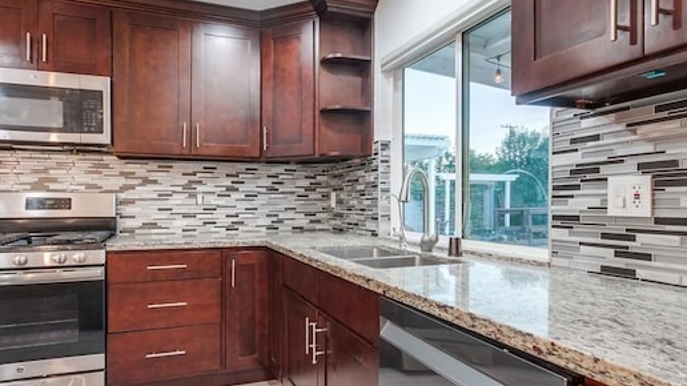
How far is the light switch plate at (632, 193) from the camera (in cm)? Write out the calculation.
Edges: (606, 195), (652, 195)
Real size ≈ 13.6 cm
Size in pixels = 652 - 606 = 46 px
Focal length ≈ 440 px
Distance = focal length * real size / size in pixels = 440 * 13.6 / 46 = 130.1 cm
